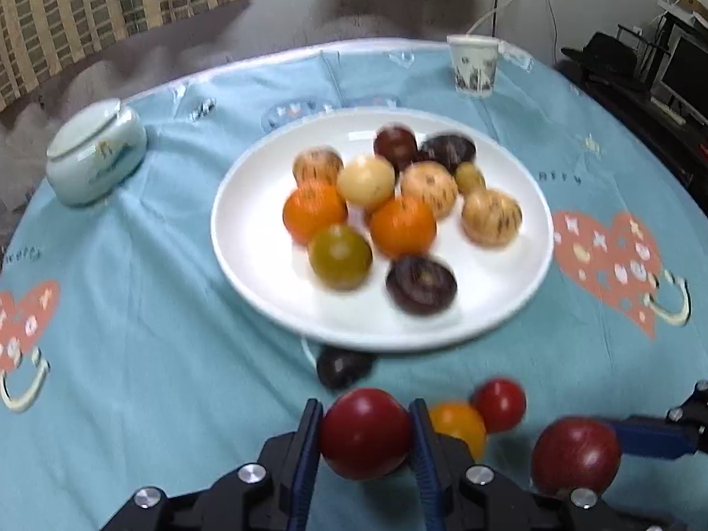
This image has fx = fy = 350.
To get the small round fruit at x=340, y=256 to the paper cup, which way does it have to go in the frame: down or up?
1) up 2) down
1
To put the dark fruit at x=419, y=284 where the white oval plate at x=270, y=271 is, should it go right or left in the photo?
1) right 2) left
2
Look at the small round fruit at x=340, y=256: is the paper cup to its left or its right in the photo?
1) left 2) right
2
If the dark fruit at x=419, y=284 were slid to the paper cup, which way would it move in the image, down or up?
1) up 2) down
1
